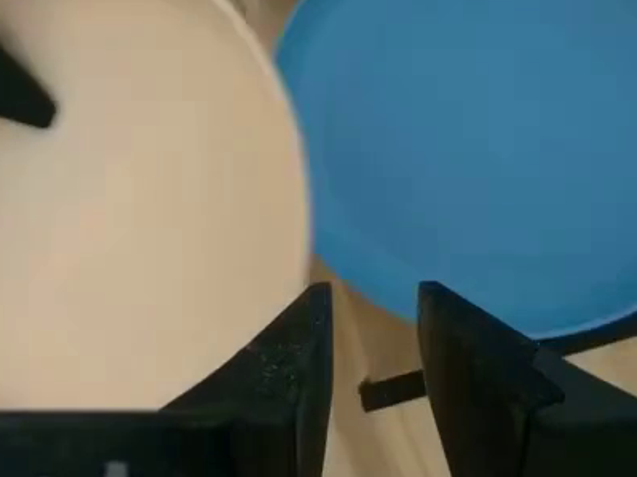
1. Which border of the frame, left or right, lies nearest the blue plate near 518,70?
right
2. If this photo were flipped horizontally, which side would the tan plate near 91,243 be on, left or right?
right
